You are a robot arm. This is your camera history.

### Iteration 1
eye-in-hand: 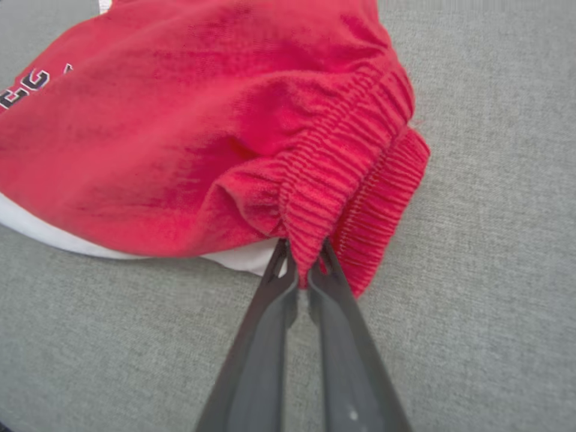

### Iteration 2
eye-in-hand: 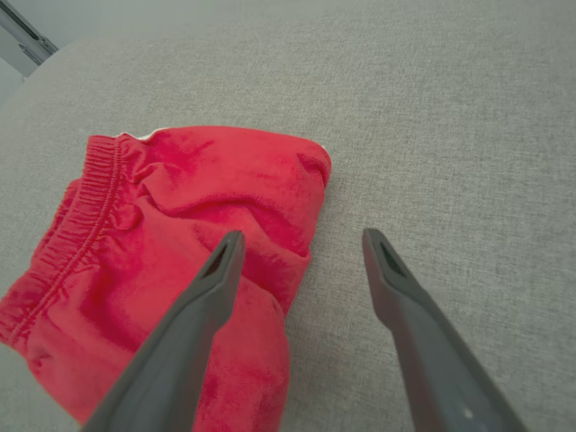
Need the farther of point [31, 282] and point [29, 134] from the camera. point [29, 134]
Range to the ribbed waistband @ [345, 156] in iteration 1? approx. 8.8 cm
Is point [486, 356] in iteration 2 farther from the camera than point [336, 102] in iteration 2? no
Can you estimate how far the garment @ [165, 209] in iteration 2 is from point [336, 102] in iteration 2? approx. 13.9 cm
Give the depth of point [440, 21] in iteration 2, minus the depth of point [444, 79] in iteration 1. 6.4 cm
